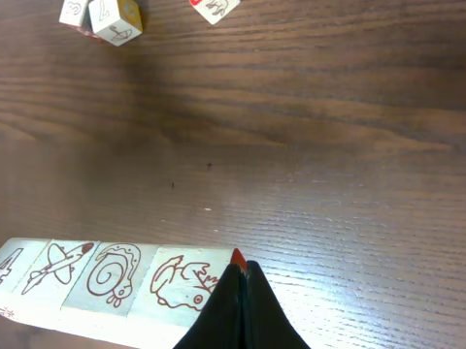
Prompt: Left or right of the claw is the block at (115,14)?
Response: left

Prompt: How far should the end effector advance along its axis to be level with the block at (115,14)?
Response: 21.2 cm

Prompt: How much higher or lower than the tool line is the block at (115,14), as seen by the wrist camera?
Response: up: 8.3 cm

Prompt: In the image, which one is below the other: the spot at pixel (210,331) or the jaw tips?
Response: the spot at pixel (210,331)

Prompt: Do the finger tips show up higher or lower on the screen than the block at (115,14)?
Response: lower

